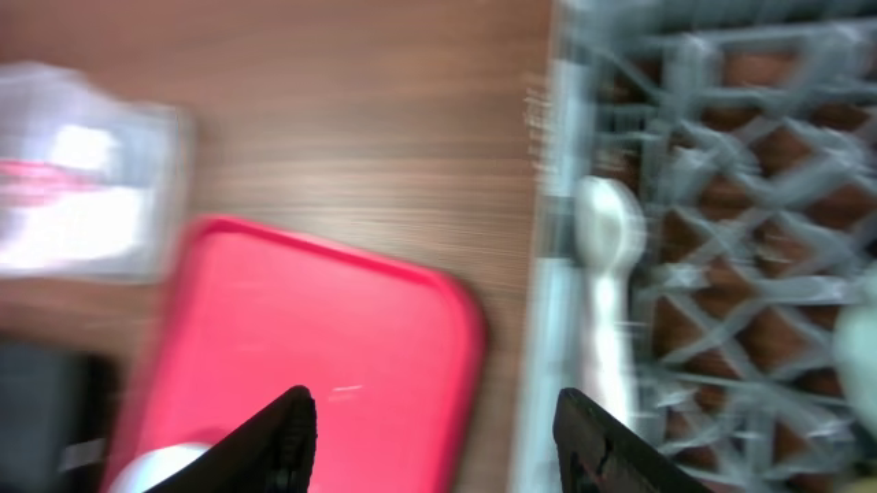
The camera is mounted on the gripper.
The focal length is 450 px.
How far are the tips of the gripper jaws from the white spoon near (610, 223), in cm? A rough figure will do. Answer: About 18 cm.
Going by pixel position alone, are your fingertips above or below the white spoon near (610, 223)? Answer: Below.
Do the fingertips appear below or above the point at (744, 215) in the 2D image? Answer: Below.
